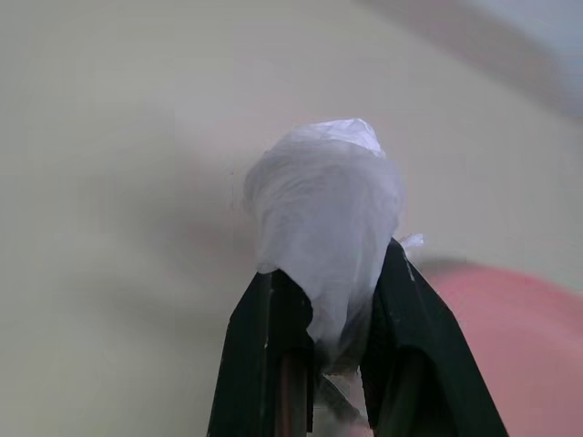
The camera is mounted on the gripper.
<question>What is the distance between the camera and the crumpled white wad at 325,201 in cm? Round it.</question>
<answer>roughly 7 cm</answer>
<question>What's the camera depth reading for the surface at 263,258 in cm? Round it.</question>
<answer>roughly 6 cm</answer>
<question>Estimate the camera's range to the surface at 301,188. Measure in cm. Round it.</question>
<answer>roughly 7 cm</answer>
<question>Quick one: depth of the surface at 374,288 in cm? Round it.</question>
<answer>roughly 6 cm</answer>
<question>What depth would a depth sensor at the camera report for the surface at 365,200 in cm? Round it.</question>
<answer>roughly 7 cm</answer>
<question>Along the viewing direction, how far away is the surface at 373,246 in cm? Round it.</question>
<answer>roughly 6 cm</answer>
